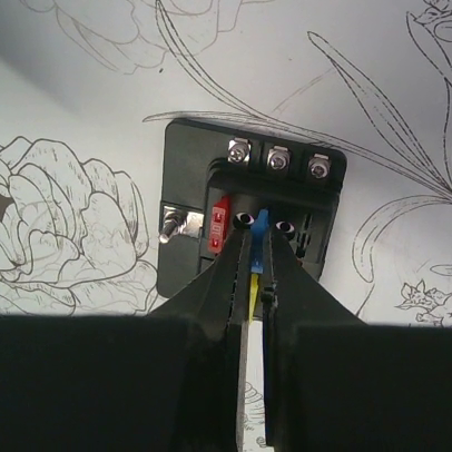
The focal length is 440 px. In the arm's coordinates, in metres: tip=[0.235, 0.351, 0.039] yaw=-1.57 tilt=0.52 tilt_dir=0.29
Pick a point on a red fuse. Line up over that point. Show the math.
Red fuse: at (219, 212)
Spot straight below the gripper: (252, 222)
Error right in the image ≈ -0.011 m
Error up in the image ≈ 0.004 m
Image right, in the arm's axes = (cos(yaw), sin(yaw)) = (cos(-1.57), sin(-1.57)) = (0.001, -1.000)
Image up, in the arm's axes = (-sin(yaw), cos(yaw)) = (1.000, 0.001)
Move = error right × image right + error up × image up = -0.011 × (0.001, -1.000) + 0.004 × (1.000, 0.001) = (0.004, 0.011) m
Goal = tip + move = (0.235, 0.351) + (0.004, 0.011) = (0.239, 0.362) m
Length of the move = √(0.004² + 0.011²) = 0.012 m
Lined up before moving (within 0.02 m)? 0.012 < 0.02, so yes
